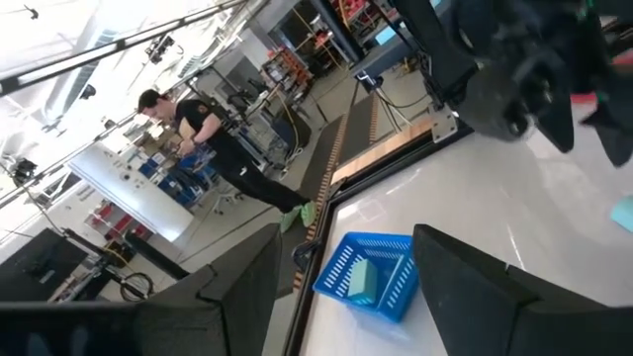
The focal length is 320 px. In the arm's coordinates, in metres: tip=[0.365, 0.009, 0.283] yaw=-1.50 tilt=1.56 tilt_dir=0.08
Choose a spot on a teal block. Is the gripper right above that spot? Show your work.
Teal block: at (365, 279)
Spot straight below the gripper: below the image
Offset right in the image ~ -0.112 m
Offset up in the image ~ 0.299 m
Image right, in the arm's axes = (cos(yaw), sin(yaw)) = (cos(-1.50), sin(-1.50)) = (0.071, -0.997)
Image up, in the arm's axes = (-sin(yaw), cos(yaw)) = (0.997, 0.071)
Move = offset right * image right + offset up * image up = -0.112 * (0.071, -0.997) + 0.299 * (0.997, 0.071) = (0.290, 0.133) m
Goal = tip + move = (0.365, 0.009) + (0.290, 0.133) = (0.655, 0.142) m
Distance to move = sqrt(0.290**2 + 0.133**2) = 0.319 m
Lined up (within 0.02 m)? 0.319 >= 0.02, so no
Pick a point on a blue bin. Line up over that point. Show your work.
Blue bin: at (340, 280)
Spot straight below the gripper: below the image
Offset right in the image ~ -0.159 m
Offset up in the image ~ 0.339 m
Image right, in the arm's axes = (cos(yaw), sin(yaw)) = (cos(-1.50), sin(-1.50)) = (0.071, -0.997)
Image up, in the arm's axes = (-sin(yaw), cos(yaw)) = (0.997, 0.071)
Move = offset right * image right + offset up * image up = -0.159 * (0.071, -0.997) + 0.339 * (0.997, 0.071) = (0.327, 0.183) m
Goal = tip + move = (0.365, 0.009) + (0.327, 0.183) = (0.692, 0.192) m
Distance to move = sqrt(0.327**2 + 0.183**2) = 0.375 m
Lined up already (within 0.02 m)? 0.375 >= 0.02, so no
